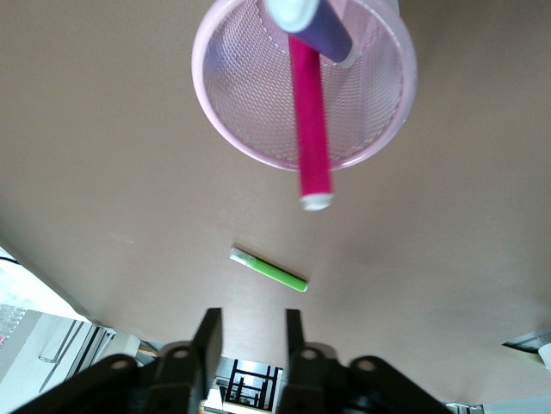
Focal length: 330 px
- finger-to-magenta pen at pixel <310, 128> gap: 3.9 inches
- TCP delta to the purple pen at pixel <325, 30>: right by 1.0 inches, up by 4.8 inches, back by 1.7 inches
- TCP lateral offset to the pink holder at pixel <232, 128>: left by 0.4 inches
- the pink holder vertical misalignment, end effector frame: up by 3.8 inches
- distance, fingertips to the green pen at pixel <268, 269>: 12.1 inches
